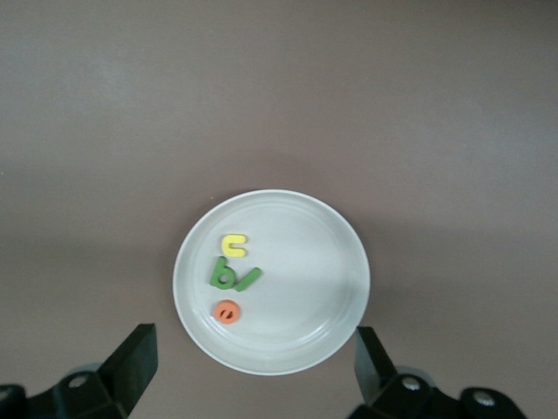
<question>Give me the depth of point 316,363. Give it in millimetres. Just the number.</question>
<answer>364</answer>
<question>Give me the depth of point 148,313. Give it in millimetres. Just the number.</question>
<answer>365</answer>
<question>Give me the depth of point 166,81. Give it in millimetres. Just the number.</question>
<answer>329</answer>
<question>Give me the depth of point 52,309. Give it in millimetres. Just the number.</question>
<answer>357</answer>
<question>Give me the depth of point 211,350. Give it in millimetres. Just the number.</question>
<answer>359</answer>
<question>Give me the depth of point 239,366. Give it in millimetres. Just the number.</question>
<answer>364</answer>
